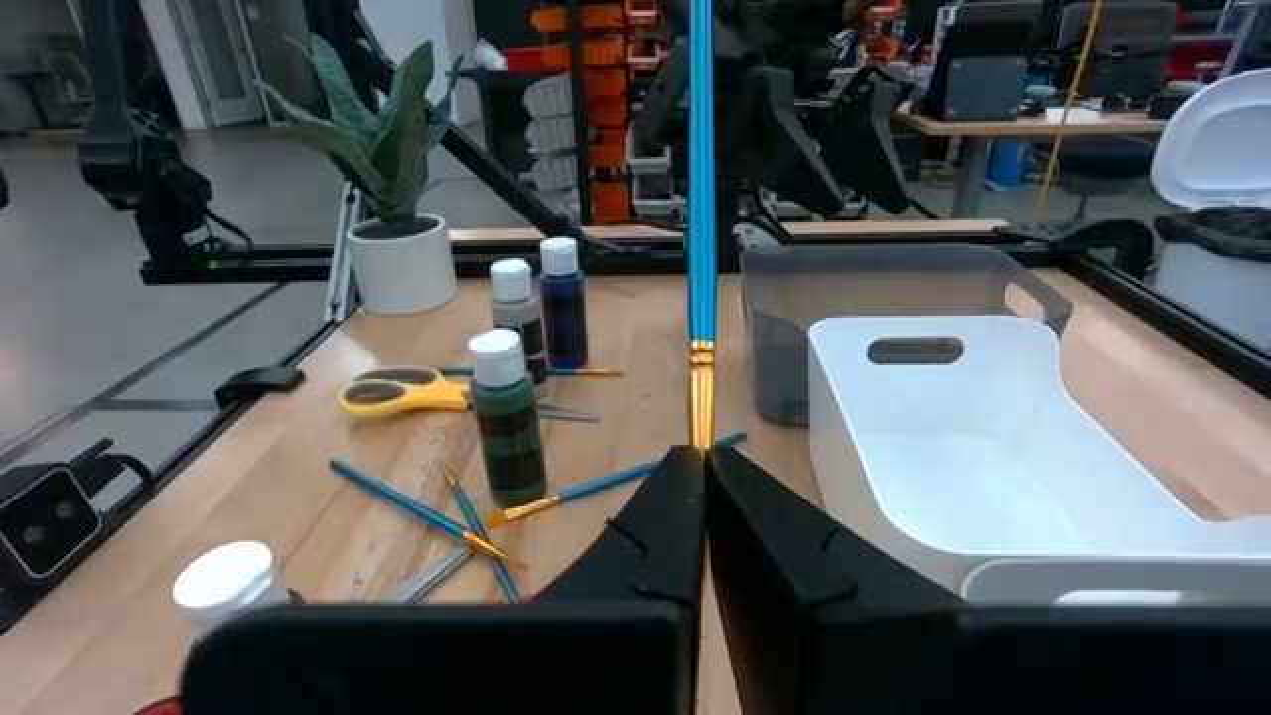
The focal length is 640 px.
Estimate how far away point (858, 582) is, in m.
0.061
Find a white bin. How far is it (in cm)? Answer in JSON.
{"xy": [974, 473], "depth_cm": 37.1}
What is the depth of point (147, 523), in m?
0.361
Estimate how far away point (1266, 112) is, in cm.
168.8
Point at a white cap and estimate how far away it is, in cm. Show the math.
Position in the image: (497, 350)
Opposite edges: (493, 331), (501, 386)
Size in pixels = sqrt((501 - 493)^2 + (386 - 331)^2) = 56 px
True size ≈ 2.9 cm
Distance = focal length * true size / size in pixels = 640 * 2.9 / 56 = 33.1 cm
